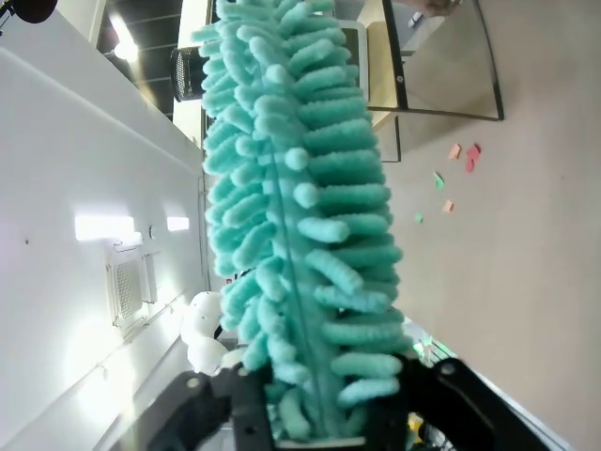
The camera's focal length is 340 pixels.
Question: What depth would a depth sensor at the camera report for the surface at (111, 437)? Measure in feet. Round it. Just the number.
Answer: 7

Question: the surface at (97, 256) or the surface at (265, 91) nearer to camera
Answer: surface at (265, 91)

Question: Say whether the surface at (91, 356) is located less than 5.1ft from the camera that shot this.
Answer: No

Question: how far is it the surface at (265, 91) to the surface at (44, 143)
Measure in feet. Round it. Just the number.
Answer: 8

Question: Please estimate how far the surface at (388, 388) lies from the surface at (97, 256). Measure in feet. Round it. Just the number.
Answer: 9

